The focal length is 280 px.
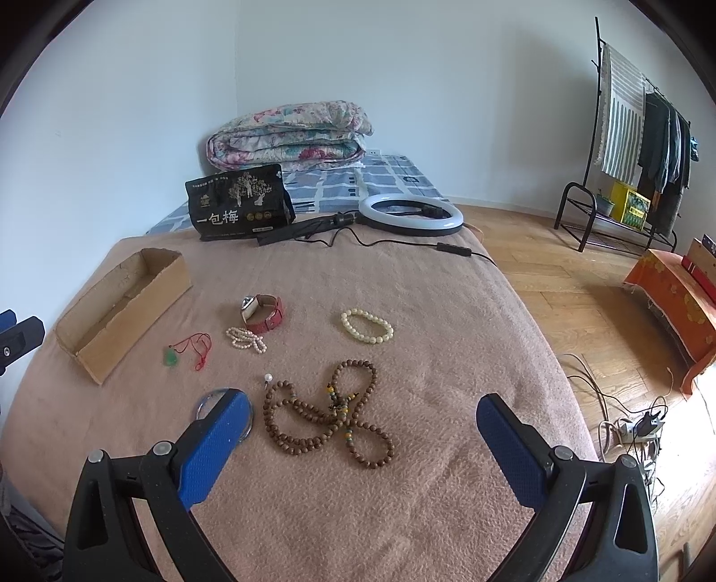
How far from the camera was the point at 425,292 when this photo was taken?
402mm

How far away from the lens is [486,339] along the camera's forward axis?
328mm

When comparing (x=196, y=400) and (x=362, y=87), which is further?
(x=362, y=87)

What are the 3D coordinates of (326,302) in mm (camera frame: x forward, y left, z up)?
(383, 47, 11)

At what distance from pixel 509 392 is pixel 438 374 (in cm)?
8.7

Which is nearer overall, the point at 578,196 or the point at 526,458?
the point at 526,458

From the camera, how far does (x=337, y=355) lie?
1.023 feet

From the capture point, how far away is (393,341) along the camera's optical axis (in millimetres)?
328

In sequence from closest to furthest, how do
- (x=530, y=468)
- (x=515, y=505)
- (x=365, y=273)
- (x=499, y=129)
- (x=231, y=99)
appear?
1. (x=530, y=468)
2. (x=515, y=505)
3. (x=365, y=273)
4. (x=231, y=99)
5. (x=499, y=129)

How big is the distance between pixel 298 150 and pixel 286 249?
31.16 inches

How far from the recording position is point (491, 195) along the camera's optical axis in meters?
1.613

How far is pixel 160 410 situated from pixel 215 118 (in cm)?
143.2

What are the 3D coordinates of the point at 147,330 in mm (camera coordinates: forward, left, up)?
(336, 333, -31)

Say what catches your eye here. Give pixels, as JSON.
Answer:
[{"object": "clothes rack", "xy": [627, 148]}, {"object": "power strip", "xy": [636, 430]}]

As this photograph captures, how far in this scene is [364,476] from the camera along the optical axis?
0.685 ft

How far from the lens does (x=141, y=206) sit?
0.660 m

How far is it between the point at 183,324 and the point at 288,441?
252 millimetres

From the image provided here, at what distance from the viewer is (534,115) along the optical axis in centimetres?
118.8
